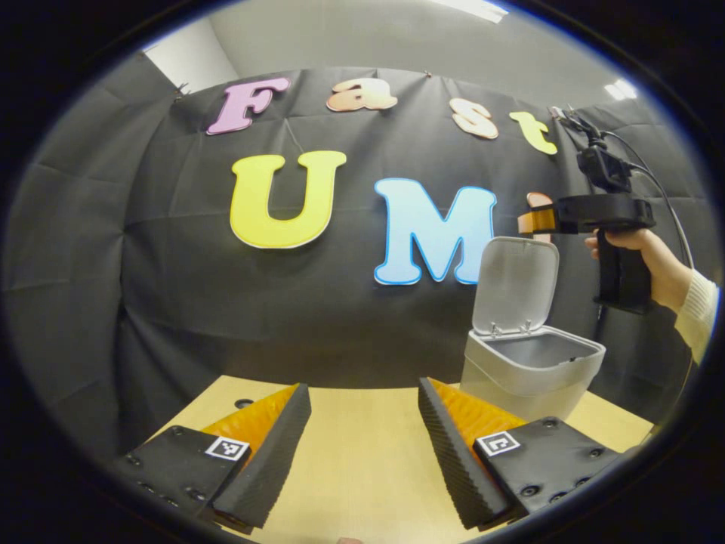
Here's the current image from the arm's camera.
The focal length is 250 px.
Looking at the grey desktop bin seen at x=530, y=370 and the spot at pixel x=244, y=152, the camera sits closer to the grey desktop bin seen at x=530, y=370.
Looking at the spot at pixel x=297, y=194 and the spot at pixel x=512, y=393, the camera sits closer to the spot at pixel x=512, y=393.
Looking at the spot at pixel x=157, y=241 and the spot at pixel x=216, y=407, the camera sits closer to the spot at pixel x=216, y=407.
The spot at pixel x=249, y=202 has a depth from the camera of 639 mm.
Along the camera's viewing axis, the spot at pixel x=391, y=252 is 688 mm out.
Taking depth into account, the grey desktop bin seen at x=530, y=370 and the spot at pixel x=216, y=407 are 728 mm apart.
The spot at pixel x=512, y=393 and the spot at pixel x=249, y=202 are 800 mm apart.
